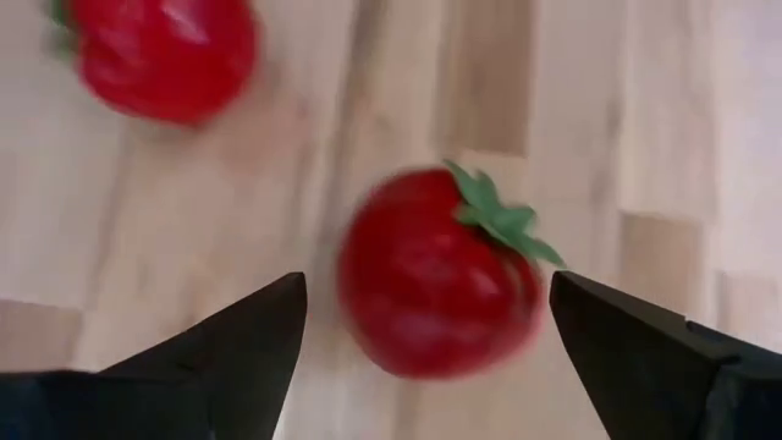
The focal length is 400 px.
### Tell me the distance from the viewpoint to the red strawberry.
4.2in.

